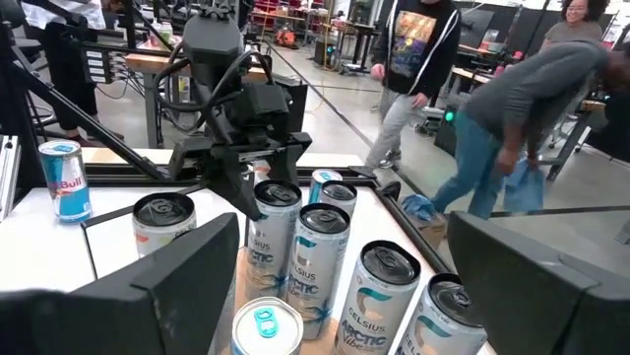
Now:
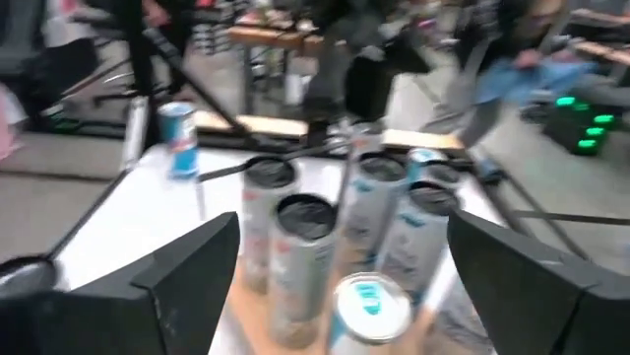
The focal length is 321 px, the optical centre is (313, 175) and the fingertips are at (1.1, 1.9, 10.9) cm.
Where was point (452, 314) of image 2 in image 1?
[347, 322]
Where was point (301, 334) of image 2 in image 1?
out of view
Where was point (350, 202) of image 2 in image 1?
[251, 231]
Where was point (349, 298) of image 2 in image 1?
[247, 325]
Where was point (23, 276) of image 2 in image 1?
out of view
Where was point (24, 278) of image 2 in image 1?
out of view
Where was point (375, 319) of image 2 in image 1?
[271, 341]
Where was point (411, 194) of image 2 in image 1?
[304, 217]
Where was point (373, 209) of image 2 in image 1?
[274, 235]
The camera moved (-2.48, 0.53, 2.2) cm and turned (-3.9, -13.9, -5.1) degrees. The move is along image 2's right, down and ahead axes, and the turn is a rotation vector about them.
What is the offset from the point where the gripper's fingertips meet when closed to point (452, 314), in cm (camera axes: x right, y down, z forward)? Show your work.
Same point in image 1: (347, 322)
Lens distortion: small
With the camera's turn undone = (347, 322) rotated by (3.9, 13.9, 5.1) degrees = (414, 309)
Shift in x = 414 − 452 = -38 px
Pixels from centre = 414 − 313 = 101 px
Depth = (focal length × move right − pixels from centre × move ahead) ÷ shift = (321 × (-2.48) − 101 × 2.2) ÷ (-38) = (-796.08 − 222.2) ÷ (-38) = -1018.28 ÷ (-38) = 26.8 cm
Right of the camera = (x − centre x) × depth ÷ focal length = (452 − 313) × 26.8 ÷ 321 = 11.6 cm
Down from the camera = (y − centre y) × depth ÷ focal length = (314 − 175) × 26.8 ÷ 321 = 11.6 cm
From the fingertips = (right, down, depth) − fingertips = (11.6, 11.6, 26.8) − (1.1, 1.9, 10.9) = (10.5, 9.7, 15.9) cm
Would the fingertips close on that exact spot? no
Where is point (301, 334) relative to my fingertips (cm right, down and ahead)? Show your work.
Same point in image 1: out of view, so can't triangulate
Estimated depth ≈ 30.6 cm
Right of the camera ≈ -1.2 cm
Down from the camera ≈ 15.3 cm
From the fingertips = (right, down, depth) − fingertips = (-1.2, 15.3, 30.6) − (1.1, 1.9, 10.9) = (-2.3, 13.4, 19.7) cm
Would the fingertips close on that exact spot? no
